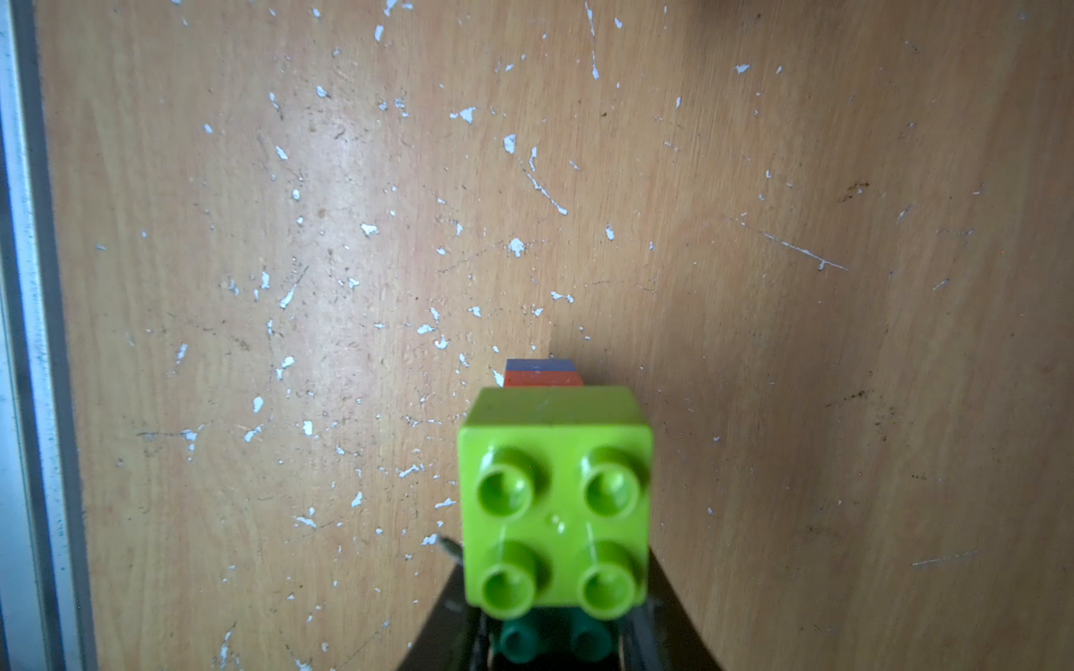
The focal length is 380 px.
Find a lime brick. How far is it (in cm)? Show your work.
Position in the image: (554, 445)
Endpoints: (460, 502), (649, 503)
Size in pixels = √((649 - 460)² + (503 - 502)²) = 189 px
Physical size ≈ 3.1 cm
Distance from the camera = focal length × physical size / size in pixels = 380 × 3.1 / 189 = 6.2 cm
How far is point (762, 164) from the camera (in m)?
0.210
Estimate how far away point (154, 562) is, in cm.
22.6
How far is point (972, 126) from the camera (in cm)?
21.5
